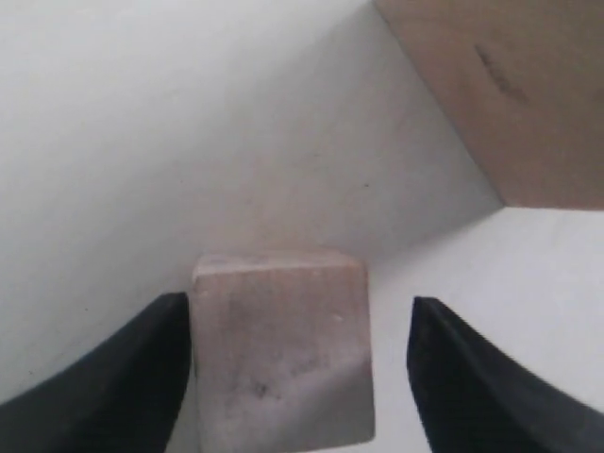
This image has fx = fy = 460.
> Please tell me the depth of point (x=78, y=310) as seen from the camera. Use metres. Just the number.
0.128
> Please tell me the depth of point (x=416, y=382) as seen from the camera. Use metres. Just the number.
0.112
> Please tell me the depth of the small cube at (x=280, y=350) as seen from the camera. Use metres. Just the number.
0.095
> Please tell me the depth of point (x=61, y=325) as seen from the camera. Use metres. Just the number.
0.127
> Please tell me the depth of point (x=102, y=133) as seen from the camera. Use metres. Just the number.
0.128
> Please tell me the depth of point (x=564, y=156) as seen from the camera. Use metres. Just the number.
0.112
